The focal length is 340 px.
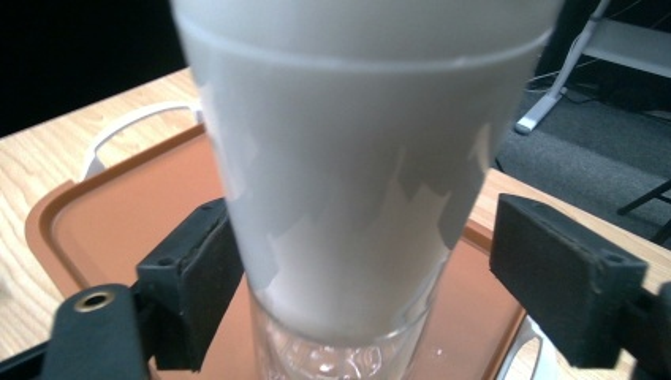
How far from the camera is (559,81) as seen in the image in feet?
5.33

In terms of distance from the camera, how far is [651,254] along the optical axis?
0.32 meters

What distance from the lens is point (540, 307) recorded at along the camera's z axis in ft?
0.26

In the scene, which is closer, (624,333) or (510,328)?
(624,333)

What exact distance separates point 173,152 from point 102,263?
0.09 meters

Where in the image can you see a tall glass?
[348, 181]

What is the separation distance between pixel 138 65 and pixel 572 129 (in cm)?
170.6

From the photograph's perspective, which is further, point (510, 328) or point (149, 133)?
point (149, 133)

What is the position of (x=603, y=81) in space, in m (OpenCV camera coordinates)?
(1.313, -0.533, 1.658)

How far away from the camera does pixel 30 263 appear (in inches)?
11.13

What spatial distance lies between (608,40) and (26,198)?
197.6cm

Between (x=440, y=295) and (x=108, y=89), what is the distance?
100.3cm

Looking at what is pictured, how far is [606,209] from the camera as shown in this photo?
1.19 meters

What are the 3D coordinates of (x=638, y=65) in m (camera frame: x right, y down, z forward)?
(1.268, -0.522, 1.421)

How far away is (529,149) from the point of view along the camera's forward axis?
1413mm

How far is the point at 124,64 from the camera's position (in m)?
0.89

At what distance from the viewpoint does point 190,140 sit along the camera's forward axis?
0.853ft

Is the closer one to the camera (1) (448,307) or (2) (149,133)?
(1) (448,307)
